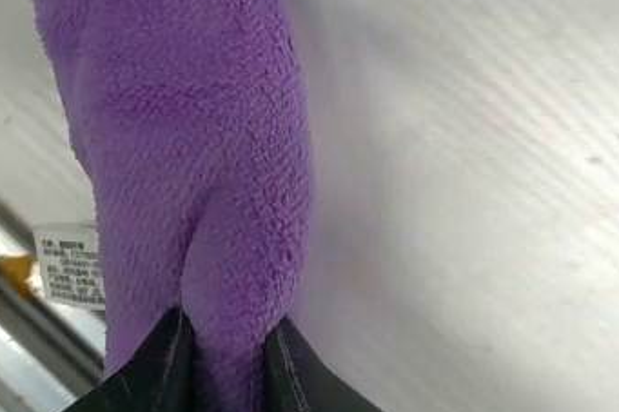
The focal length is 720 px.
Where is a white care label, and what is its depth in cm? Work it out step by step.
Pixel: (66, 249)
Edge pixels: (65, 225), (73, 306)
Size in the image = sqrt((73 - 65)**2 + (306 - 225)**2) = 81 px
Real size ~ 2.2 cm
Depth = focal length * real size / size in the image = 720 * 2.2 / 81 = 19.6 cm
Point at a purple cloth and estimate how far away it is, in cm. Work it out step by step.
Pixel: (162, 24)
Edge pixels: (97, 218), (311, 174)
Size in the image = sqrt((311 - 97)**2 + (218 - 174)**2) = 218 px
Real size ~ 4.2 cm
Depth = focal length * real size / size in the image = 720 * 4.2 / 218 = 13.9 cm
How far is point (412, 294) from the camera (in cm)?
17.0
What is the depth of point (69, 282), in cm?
19.0
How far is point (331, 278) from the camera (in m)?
0.174
